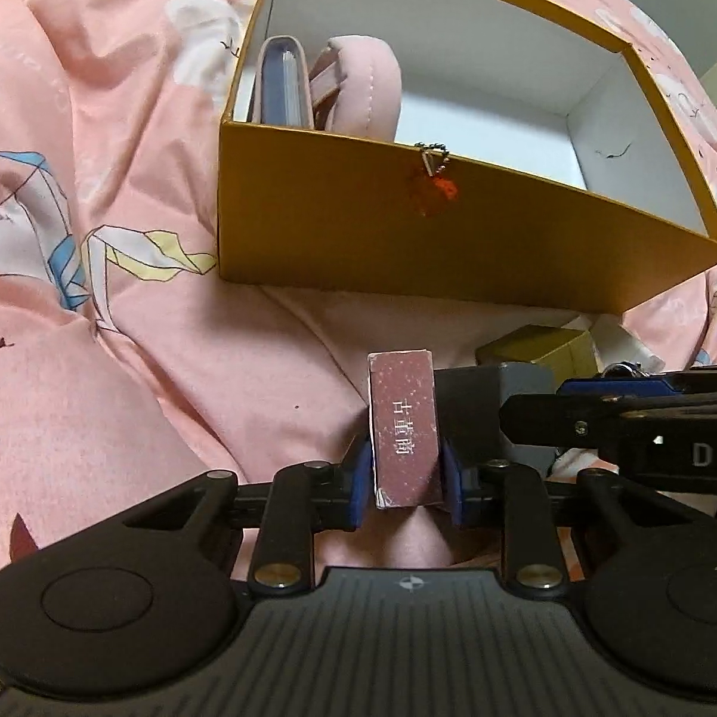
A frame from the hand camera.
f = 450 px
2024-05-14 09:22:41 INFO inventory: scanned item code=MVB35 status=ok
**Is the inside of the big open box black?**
No, the inside of the big open box is white.

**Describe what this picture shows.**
A black gripper holds a small reddish box with white characters on it, near a larger open golden-brown box with a few items inside.

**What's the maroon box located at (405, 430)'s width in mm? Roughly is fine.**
About 20 mm.

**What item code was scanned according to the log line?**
The scanned item code was MVB35.

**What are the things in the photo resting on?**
They are resting on rumpled pink fabric with a printed pattern, which looks like bedding.

